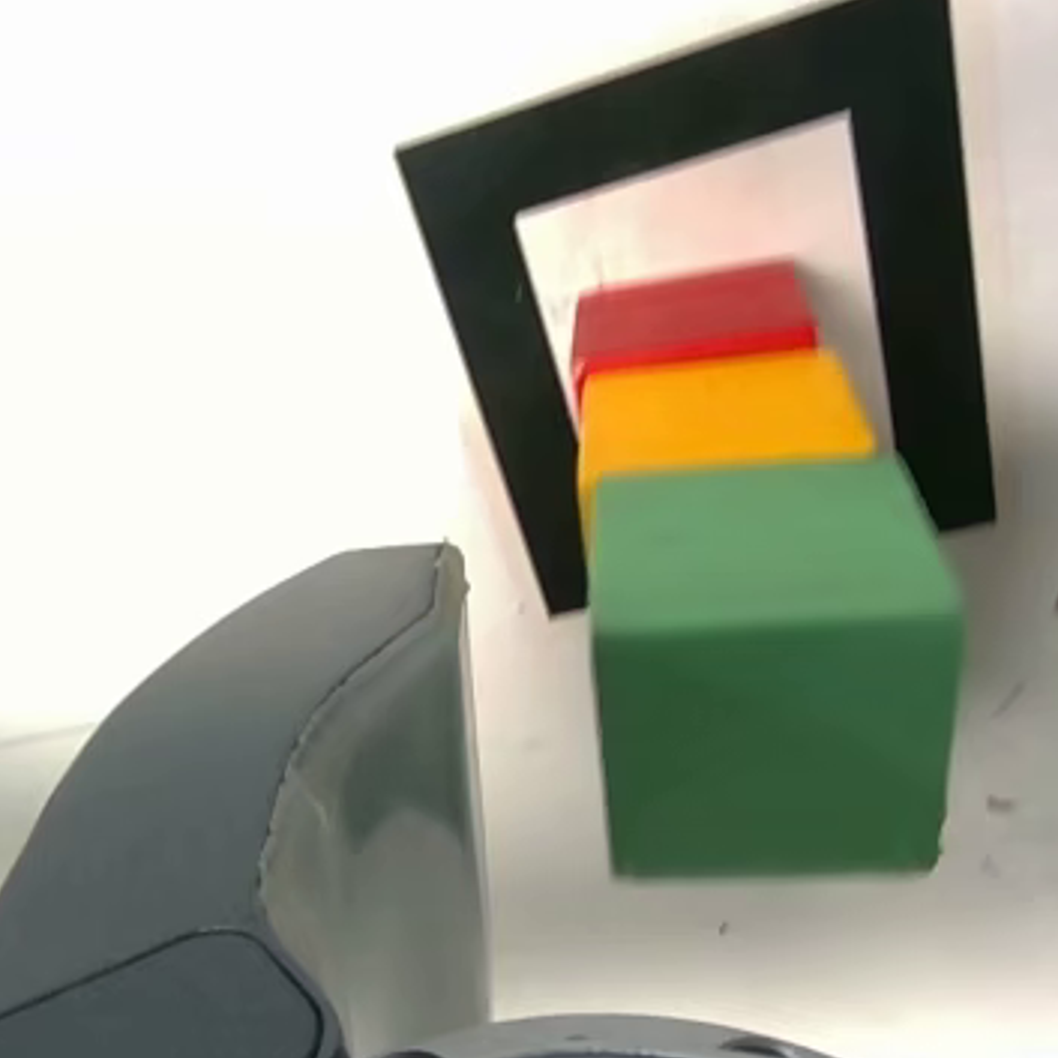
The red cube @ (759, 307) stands 3.7 cm high.
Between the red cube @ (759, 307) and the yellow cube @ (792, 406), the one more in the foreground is the yellow cube.
